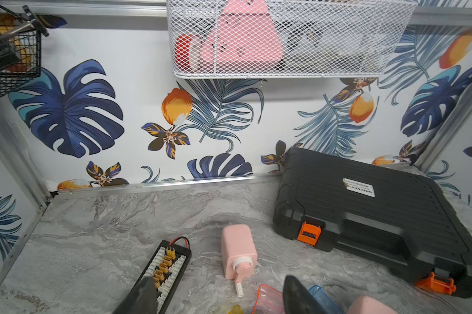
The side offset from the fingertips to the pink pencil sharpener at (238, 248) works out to 3.0 centimetres right.
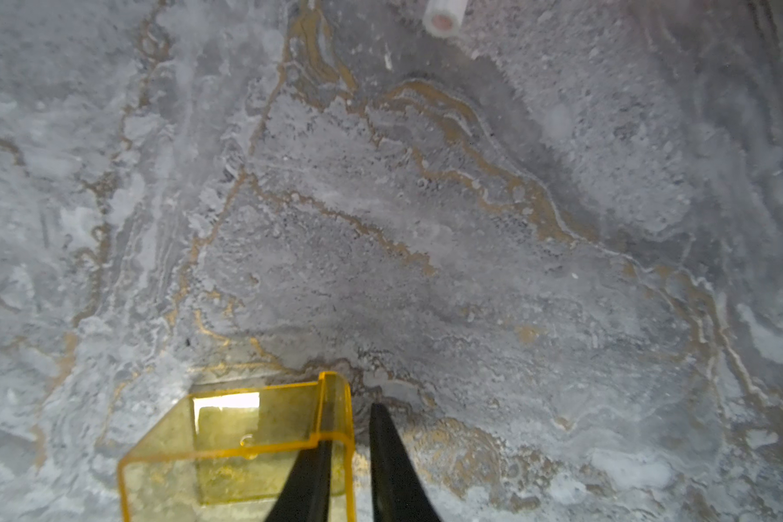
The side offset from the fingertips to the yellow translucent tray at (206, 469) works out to 5.3 centimetres left.
